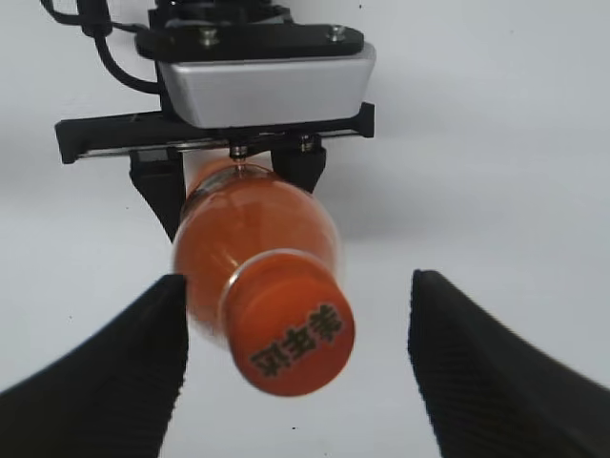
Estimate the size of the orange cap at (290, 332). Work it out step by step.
True span ~ 3.3 cm
Endpoints: (255, 261), (318, 387)
Apparent span = sqrt((318 - 255)**2 + (387 - 261)**2) = 141 px
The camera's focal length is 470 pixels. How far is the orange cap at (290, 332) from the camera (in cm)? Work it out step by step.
Distance = focal length * true span / apparent span = 470 * 3.3 / 141 = 11.0 cm
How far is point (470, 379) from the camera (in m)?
0.084
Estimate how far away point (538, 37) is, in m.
0.363
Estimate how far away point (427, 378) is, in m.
0.108
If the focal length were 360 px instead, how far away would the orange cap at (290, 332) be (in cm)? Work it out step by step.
Distance = focal length * true span / apparent span = 360 * 3.3 / 141 = 8.4 cm
